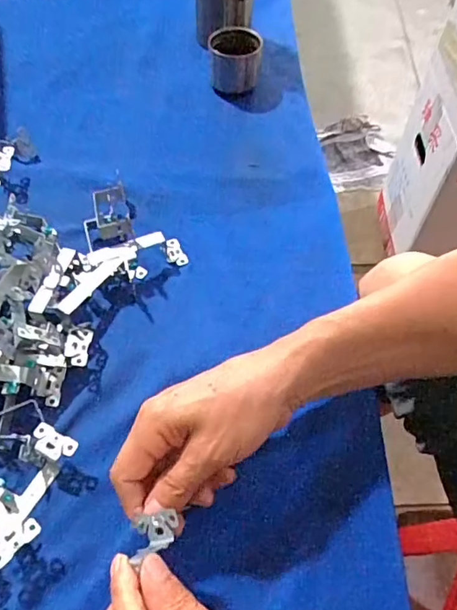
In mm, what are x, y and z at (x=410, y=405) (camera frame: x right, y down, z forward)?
(164, 90, 447)

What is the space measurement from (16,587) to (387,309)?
1.020ft

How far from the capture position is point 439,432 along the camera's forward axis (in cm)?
46.7

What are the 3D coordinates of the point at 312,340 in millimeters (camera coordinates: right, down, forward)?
(54, 23, 322)

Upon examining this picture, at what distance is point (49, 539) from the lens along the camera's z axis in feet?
1.075

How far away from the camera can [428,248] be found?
1077mm

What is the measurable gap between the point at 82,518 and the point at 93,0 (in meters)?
0.702

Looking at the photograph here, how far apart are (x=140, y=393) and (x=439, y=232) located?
85.5cm

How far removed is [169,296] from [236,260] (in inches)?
2.98

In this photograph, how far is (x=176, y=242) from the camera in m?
0.478

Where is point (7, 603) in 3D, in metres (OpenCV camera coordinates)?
(-0.143, 0.193, 0.305)

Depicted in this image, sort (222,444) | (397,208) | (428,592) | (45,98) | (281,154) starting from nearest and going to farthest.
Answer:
1. (222,444)
2. (281,154)
3. (45,98)
4. (428,592)
5. (397,208)

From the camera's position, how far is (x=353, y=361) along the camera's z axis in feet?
1.107

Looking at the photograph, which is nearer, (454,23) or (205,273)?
(205,273)

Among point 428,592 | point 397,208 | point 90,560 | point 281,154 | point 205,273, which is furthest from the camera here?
point 397,208

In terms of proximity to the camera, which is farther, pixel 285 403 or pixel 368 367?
pixel 368 367

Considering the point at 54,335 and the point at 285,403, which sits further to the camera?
the point at 54,335

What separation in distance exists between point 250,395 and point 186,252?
0.213 metres

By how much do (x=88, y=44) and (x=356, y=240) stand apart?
2.804ft

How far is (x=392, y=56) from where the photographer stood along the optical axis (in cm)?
204.4

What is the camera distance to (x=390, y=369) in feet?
1.159

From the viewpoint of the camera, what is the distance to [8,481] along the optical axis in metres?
0.347

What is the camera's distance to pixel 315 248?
48.3cm
